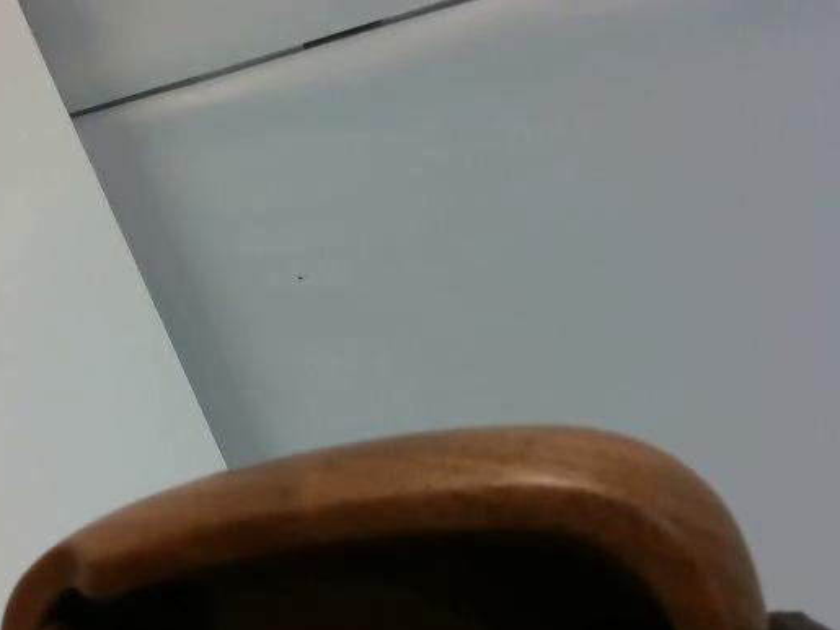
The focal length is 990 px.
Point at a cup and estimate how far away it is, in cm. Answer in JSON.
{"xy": [449, 506], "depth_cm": 10.9}
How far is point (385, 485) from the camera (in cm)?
11.2
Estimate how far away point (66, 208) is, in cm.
50.3
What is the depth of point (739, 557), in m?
0.108
